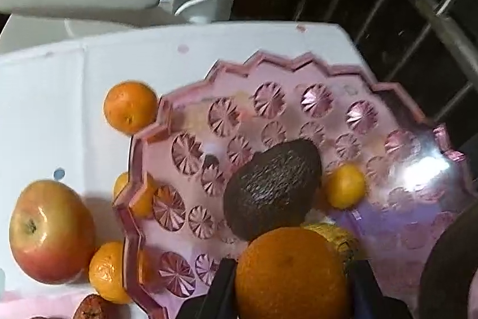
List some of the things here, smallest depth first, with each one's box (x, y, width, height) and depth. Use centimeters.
1. red apple: [9, 180, 86, 104], 17.0 cm
2. dark avocado: [223, 139, 99, 102], 21.6 cm

